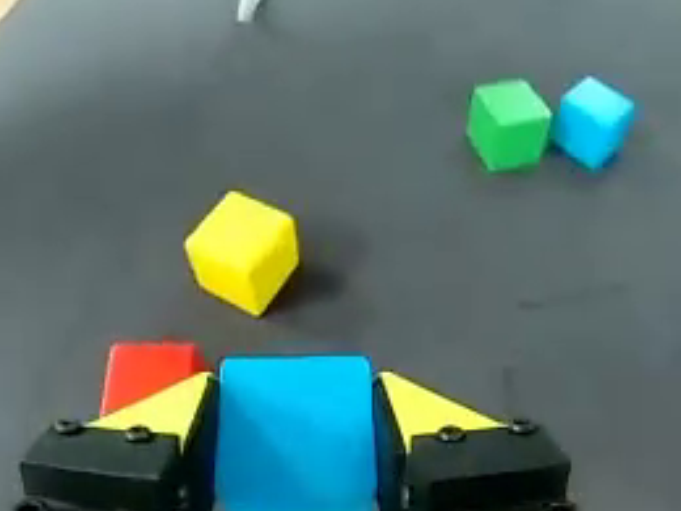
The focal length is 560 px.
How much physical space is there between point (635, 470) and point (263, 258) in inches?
6.21

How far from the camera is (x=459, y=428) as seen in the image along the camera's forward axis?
8.2 cm

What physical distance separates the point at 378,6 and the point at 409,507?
358 millimetres

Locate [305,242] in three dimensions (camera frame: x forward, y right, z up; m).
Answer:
(0.237, -0.015, 0.006)

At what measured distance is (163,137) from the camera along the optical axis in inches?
11.04

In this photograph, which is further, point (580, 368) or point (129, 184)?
point (129, 184)

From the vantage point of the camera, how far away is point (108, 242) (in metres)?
0.238

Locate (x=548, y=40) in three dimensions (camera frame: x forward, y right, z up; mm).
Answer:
(334, 142, 140)

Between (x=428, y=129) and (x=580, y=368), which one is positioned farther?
(x=428, y=129)

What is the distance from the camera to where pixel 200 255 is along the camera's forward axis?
0.201 m

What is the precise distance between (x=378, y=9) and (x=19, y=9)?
1.041ft

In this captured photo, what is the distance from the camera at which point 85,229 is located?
0.243 meters

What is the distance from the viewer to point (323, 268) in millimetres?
229

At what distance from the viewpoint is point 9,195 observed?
0.257 meters

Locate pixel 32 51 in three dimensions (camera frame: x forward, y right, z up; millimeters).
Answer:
(345, -230, 146)

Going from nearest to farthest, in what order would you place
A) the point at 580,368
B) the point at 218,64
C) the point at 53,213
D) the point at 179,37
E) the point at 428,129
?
the point at 580,368
the point at 53,213
the point at 428,129
the point at 218,64
the point at 179,37

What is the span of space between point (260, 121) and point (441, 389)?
6.70 inches

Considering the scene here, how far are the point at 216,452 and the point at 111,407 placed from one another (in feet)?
0.258

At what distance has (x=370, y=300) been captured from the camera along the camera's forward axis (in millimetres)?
219

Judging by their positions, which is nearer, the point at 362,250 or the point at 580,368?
the point at 580,368

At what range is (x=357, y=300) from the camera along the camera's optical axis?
0.719ft

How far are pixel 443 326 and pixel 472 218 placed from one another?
0.188 feet

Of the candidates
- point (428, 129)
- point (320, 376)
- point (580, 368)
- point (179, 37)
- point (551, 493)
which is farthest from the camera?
point (179, 37)
